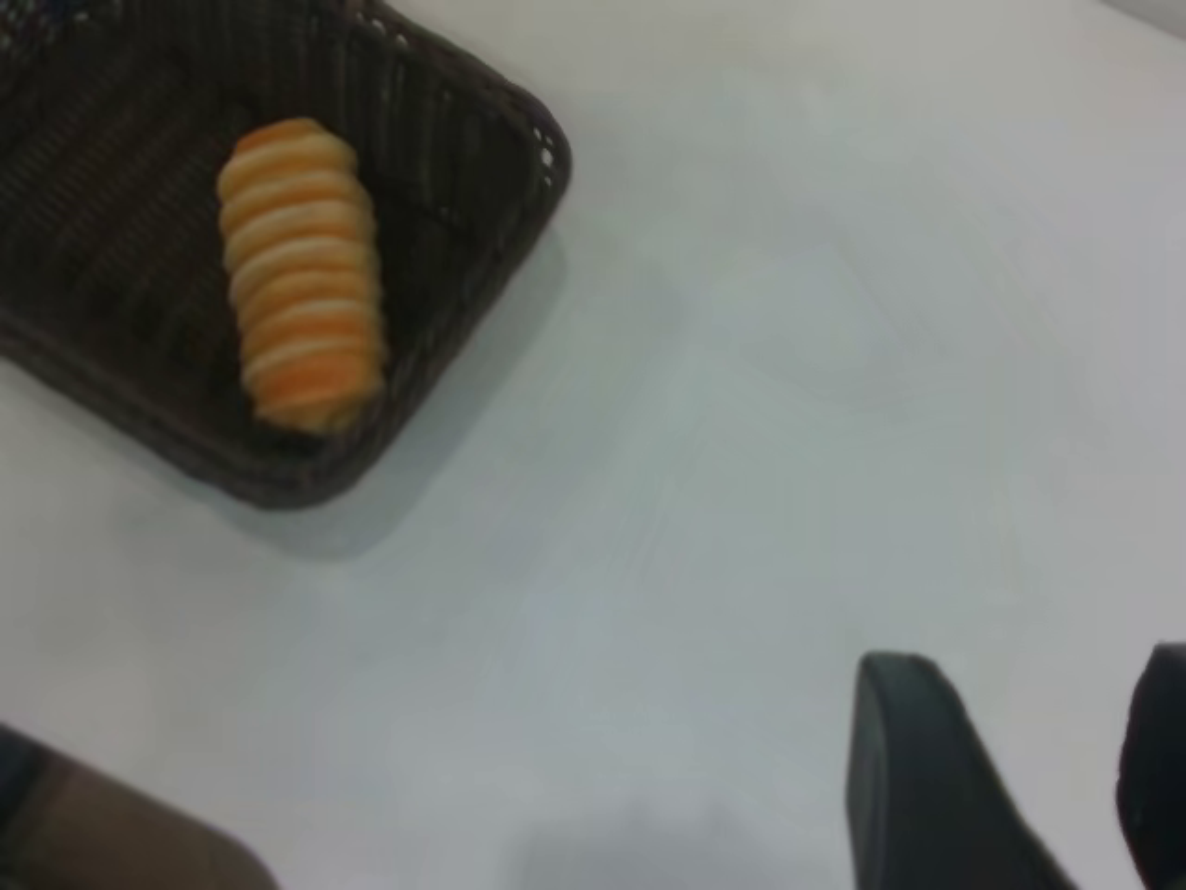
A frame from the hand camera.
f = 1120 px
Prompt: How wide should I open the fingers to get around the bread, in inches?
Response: 2.4 inches

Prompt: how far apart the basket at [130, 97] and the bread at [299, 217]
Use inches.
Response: 5.8 inches

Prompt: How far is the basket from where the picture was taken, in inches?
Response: 21.6 inches

